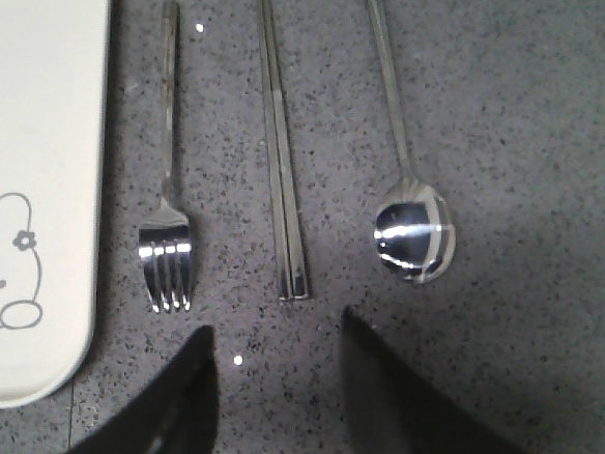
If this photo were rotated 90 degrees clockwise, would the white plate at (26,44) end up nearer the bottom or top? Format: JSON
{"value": "top"}
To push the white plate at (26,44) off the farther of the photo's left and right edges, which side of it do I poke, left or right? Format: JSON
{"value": "left"}
